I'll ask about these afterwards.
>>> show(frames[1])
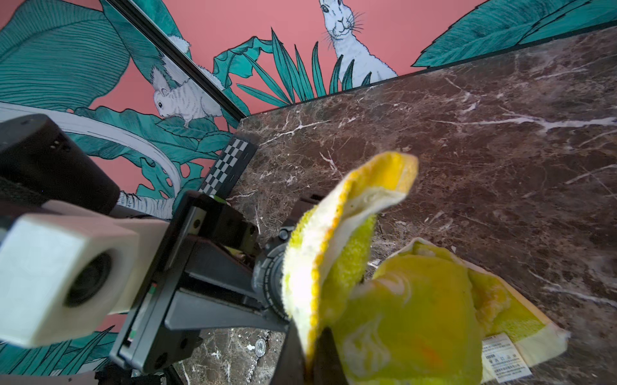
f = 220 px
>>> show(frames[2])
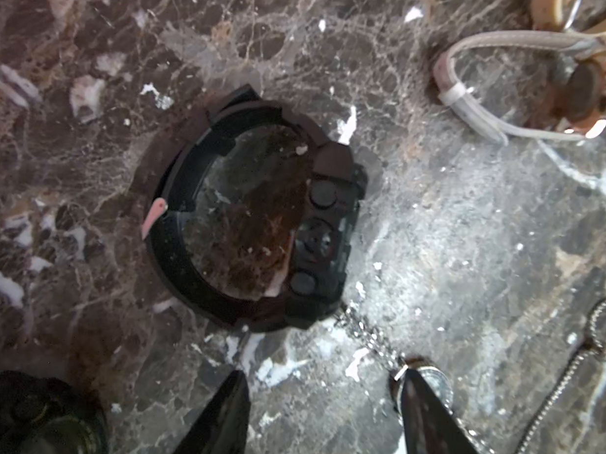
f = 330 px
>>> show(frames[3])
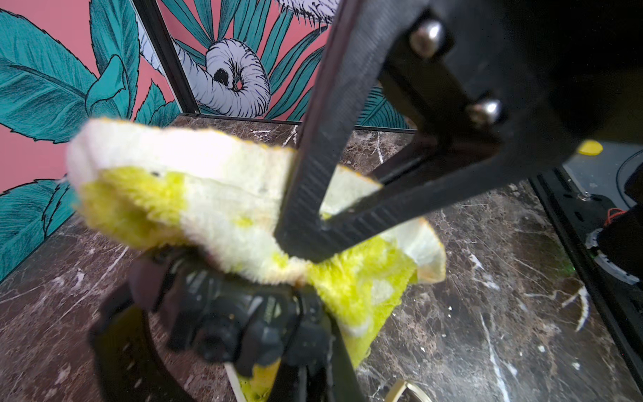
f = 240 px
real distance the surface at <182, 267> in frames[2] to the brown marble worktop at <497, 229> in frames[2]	14 cm
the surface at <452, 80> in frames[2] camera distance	13 cm
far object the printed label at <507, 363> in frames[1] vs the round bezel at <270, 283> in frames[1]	the printed label
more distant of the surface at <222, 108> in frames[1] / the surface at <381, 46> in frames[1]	the surface at <222, 108> in frames[1]
